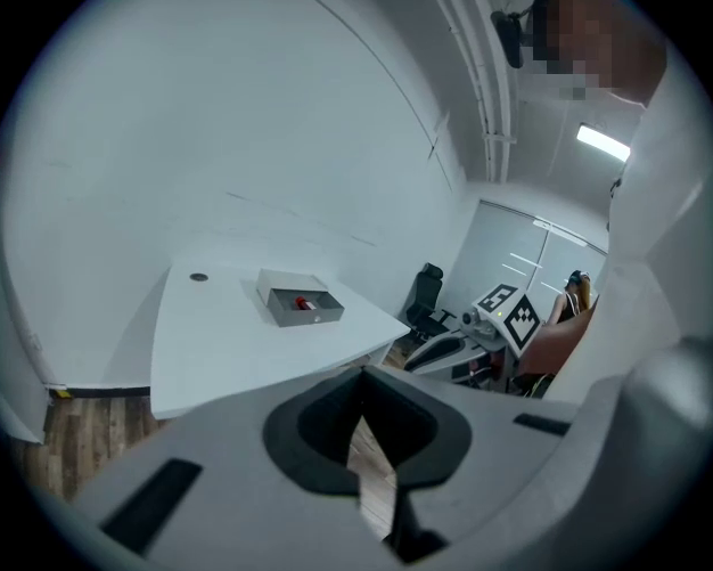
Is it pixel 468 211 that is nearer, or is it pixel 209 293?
pixel 209 293

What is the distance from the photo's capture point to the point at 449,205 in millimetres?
1660

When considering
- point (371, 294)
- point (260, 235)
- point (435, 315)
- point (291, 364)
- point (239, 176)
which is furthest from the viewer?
point (435, 315)

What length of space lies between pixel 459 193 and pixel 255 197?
2142 millimetres

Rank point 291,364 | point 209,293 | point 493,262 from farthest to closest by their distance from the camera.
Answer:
1. point 493,262
2. point 209,293
3. point 291,364

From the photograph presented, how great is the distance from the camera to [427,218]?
145.5cm

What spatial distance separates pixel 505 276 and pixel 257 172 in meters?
2.339

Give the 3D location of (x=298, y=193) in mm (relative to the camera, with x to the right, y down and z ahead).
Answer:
(-244, -391, 657)

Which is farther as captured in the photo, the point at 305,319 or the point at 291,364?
the point at 305,319

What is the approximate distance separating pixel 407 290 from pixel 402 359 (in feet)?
2.376

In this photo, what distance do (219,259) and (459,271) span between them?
88.22 inches

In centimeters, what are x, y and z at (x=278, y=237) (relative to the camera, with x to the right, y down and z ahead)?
(-33.6, -20.5, 68.9)

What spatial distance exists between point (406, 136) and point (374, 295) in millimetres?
1182

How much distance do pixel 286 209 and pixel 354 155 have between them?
1.434 feet

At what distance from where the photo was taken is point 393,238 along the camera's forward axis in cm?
124.2

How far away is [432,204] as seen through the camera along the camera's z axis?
1.406 metres

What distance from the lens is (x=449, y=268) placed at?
198.0cm

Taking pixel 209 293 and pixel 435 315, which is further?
pixel 435 315

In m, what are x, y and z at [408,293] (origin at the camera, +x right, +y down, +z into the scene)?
(0.578, 0.090, 1.869)

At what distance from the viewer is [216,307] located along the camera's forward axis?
1.209 feet

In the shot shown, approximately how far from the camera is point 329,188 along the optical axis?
738mm

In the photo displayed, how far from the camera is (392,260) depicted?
1.362 metres

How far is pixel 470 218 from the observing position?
1.787 meters
